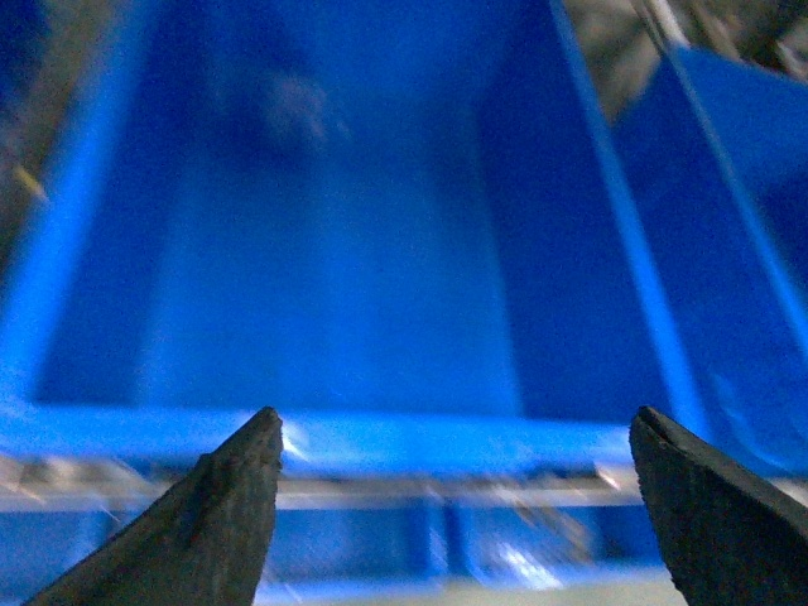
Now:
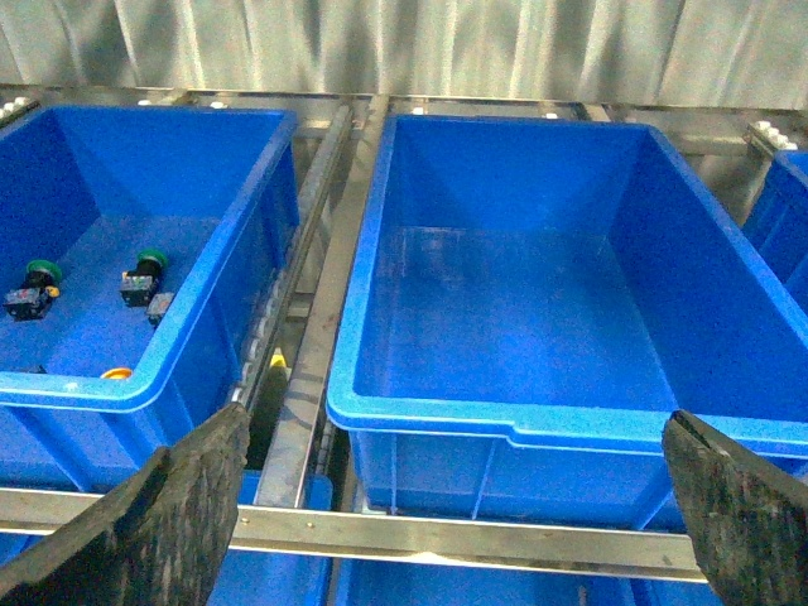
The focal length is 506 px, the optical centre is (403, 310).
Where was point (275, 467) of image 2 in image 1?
out of view
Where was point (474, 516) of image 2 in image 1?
hidden
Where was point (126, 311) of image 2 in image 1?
out of view
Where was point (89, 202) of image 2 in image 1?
out of view
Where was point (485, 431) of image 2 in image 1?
hidden
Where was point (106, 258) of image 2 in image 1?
out of view
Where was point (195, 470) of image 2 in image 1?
on the gripper
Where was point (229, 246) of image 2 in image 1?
out of view
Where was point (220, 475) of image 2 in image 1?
on the gripper
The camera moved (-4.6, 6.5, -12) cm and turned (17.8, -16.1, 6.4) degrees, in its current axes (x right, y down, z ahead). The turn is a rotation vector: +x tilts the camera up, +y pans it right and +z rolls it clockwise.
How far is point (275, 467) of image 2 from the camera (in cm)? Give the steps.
In image 1: out of view, so can't triangulate
Depth by eye: about 43.3 cm
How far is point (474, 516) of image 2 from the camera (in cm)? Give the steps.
In image 1: hidden, so can't triangulate
Depth by eye: about 42.1 cm
